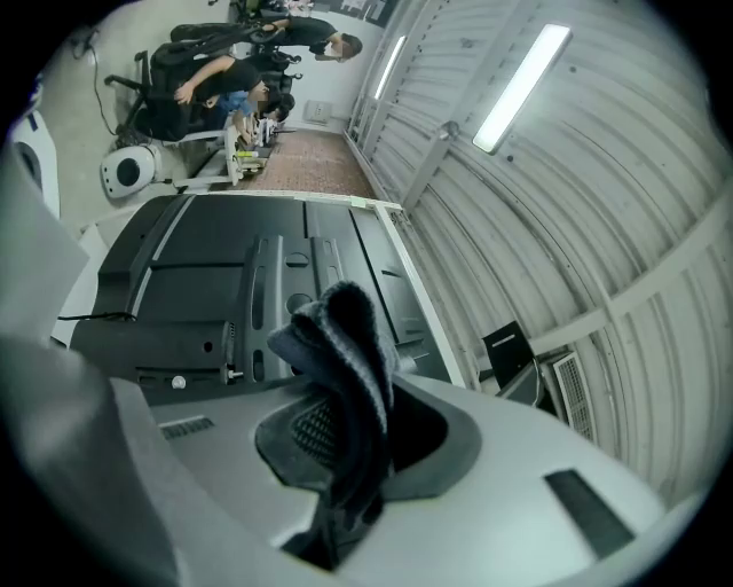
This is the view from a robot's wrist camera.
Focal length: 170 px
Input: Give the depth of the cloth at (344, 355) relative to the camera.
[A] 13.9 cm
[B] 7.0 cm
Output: [B]
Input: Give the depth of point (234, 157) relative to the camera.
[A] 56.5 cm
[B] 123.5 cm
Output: [B]
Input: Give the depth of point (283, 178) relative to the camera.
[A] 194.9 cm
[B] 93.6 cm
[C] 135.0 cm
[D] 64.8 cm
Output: [A]
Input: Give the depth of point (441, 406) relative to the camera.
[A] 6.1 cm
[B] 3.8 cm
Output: [A]
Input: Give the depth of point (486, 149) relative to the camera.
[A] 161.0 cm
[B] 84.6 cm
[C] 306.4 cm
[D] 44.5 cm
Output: [B]
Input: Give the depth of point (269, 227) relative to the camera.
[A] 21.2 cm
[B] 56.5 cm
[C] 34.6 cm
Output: [C]
